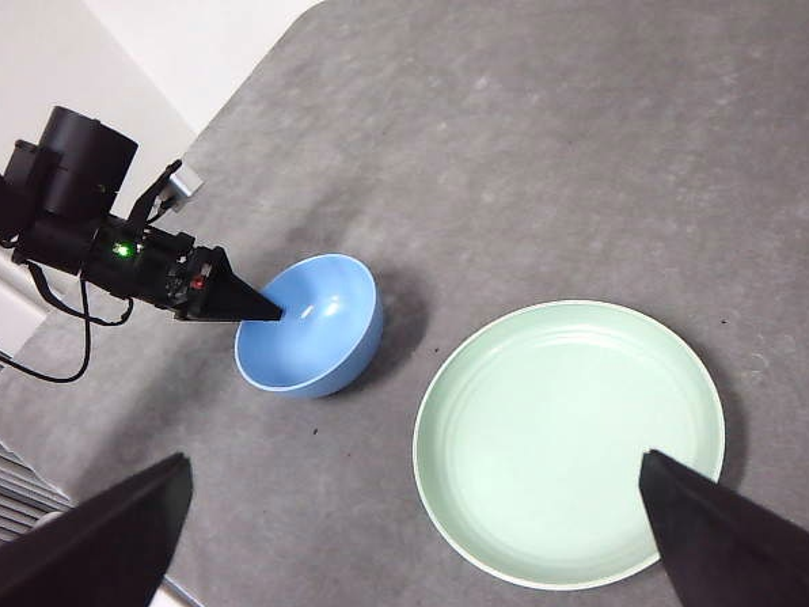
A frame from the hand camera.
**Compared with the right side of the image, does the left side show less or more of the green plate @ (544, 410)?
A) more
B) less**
B

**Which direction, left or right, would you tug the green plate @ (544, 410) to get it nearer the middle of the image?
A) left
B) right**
A

